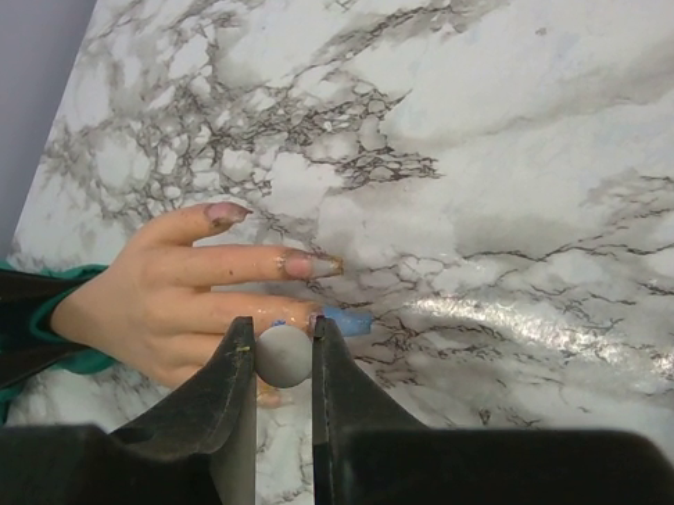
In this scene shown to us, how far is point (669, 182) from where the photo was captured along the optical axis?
0.212 m

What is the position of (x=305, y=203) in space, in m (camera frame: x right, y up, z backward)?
(-0.019, 0.030, -0.332)

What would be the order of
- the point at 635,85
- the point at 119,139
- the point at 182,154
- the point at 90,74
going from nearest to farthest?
the point at 635,85 < the point at 182,154 < the point at 119,139 < the point at 90,74

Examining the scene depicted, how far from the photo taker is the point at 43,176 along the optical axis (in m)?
0.616

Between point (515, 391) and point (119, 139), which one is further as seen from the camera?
point (119, 139)

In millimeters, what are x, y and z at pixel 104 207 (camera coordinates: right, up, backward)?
(-217, 42, -499)

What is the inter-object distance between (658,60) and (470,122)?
3.19 inches

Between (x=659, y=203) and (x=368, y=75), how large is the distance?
0.178 metres

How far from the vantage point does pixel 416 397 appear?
253 mm

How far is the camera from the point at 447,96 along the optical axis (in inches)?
11.29

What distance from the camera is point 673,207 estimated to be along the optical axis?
20.9 cm

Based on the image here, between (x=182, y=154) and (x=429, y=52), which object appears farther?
(x=182, y=154)

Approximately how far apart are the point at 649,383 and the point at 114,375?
1.196 ft

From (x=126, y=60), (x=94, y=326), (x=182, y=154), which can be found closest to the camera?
(x=94, y=326)

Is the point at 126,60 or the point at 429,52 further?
the point at 126,60

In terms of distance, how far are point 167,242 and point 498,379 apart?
163mm

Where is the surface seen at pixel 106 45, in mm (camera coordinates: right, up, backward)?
(-259, 232, -598)

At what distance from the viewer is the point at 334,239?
0.310 metres

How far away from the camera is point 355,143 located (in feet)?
1.045

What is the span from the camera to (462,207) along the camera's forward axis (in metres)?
0.264

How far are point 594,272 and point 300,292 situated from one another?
155 mm

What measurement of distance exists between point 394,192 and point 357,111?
2.51 inches

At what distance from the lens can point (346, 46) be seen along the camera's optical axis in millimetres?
346
